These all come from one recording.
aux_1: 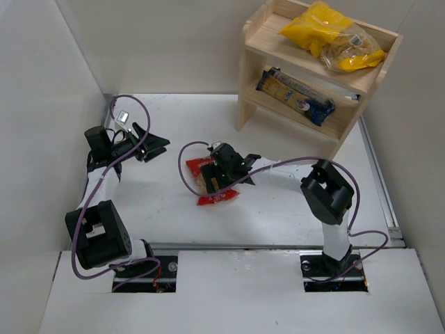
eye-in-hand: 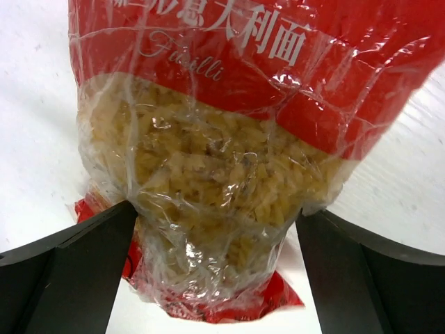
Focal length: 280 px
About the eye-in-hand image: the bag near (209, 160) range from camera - 11.1 cm
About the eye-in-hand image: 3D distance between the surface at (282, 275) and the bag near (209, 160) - 11.4 cm
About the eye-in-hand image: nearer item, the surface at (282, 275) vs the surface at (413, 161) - the surface at (413, 161)
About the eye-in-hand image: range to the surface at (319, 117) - 10.6 cm
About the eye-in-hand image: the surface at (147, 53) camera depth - 10.4 cm
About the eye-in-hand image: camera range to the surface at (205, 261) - 12.3 cm
